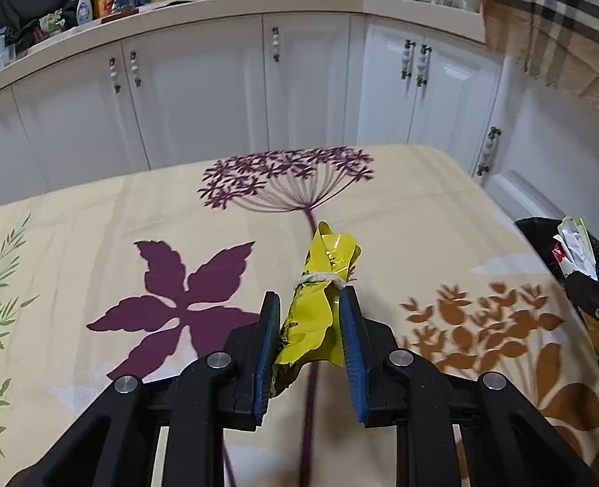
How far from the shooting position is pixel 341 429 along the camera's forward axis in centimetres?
13.2

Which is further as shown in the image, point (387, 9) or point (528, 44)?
point (387, 9)

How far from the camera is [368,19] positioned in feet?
2.619

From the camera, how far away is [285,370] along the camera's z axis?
0.324ft

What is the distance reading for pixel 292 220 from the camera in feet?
0.784

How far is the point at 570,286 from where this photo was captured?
0.128m

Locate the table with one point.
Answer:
[102,217]

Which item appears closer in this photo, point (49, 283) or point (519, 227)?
point (49, 283)

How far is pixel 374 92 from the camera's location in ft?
3.055

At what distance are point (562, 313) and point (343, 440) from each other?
177 millimetres

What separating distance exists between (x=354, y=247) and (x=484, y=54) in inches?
24.28

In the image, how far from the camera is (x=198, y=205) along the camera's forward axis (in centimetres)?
25.4

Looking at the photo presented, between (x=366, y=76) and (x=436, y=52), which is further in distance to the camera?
(x=366, y=76)

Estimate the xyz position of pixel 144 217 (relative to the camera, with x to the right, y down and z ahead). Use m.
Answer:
(-0.134, -0.020, 0.244)

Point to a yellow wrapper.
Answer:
(319, 288)

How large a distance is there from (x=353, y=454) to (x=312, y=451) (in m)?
0.020

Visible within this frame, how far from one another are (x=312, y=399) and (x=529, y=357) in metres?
0.136

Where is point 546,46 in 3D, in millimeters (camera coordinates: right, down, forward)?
(382, -297, 288)

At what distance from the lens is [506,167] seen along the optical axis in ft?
1.706
